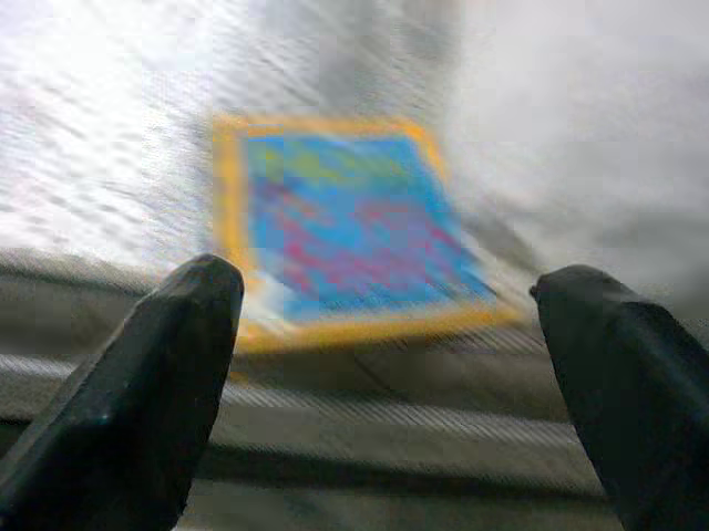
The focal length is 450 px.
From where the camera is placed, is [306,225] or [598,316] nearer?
[598,316]

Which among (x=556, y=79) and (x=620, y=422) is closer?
(x=620, y=422)

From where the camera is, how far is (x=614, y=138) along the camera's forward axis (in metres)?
0.156

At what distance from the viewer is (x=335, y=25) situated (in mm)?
324

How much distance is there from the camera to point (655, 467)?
0.214 feet

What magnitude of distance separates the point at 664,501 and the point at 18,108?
0.296m

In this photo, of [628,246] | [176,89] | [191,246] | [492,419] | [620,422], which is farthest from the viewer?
[176,89]

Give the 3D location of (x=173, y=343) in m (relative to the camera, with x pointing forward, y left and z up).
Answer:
(0.066, 0.027, -0.012)

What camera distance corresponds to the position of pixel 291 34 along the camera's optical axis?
308 millimetres

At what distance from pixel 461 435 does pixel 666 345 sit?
0.182m

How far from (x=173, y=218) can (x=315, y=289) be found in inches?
2.88

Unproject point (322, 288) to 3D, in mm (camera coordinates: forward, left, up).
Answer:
(181, 14, -10)

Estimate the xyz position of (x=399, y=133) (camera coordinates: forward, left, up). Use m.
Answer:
(0.249, -0.023, 0.073)

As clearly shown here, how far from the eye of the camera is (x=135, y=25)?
0.951 ft

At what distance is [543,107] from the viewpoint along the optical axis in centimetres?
16.7

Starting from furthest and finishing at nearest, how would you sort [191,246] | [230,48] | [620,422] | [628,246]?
[230,48]
[191,246]
[628,246]
[620,422]

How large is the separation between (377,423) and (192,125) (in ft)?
0.596

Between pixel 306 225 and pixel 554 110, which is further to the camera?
pixel 306 225

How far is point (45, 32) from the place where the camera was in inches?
10.75

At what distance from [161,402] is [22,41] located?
12.01 inches

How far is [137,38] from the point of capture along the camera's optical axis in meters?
0.282

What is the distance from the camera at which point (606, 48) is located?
6.43 inches

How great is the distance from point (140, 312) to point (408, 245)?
5.49 inches
